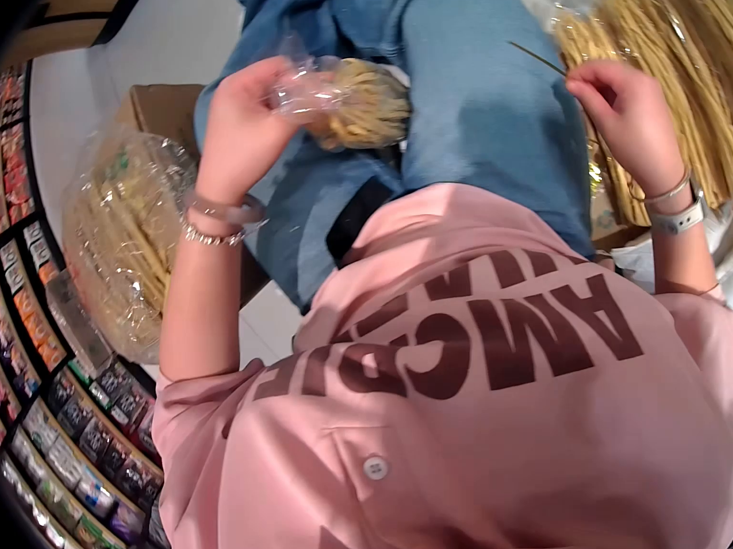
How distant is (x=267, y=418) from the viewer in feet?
0.445

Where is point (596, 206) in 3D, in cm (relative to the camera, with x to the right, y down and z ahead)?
(37.8, -11.4, 37.1)

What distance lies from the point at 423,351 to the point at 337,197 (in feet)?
0.748

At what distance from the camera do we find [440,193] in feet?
0.886

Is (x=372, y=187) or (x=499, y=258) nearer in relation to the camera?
(x=499, y=258)

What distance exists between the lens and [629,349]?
0.307ft

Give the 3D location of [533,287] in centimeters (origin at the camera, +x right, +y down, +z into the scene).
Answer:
(9.8, 0.8, 15.4)

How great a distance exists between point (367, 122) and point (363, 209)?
11.6 cm

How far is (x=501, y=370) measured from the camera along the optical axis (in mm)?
112

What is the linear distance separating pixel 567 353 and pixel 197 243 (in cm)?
22.1

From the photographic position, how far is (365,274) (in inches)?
8.92

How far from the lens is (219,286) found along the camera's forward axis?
20.1 cm

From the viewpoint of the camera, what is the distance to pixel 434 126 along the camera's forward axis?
262 mm

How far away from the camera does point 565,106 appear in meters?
0.200

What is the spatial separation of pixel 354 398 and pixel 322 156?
28.4 centimetres

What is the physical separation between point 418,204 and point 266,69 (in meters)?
0.185

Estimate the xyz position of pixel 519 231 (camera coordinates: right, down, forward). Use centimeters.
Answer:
(13.6, -3.9, 23.6)

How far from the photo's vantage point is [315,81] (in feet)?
0.525

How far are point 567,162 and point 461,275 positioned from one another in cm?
16.8
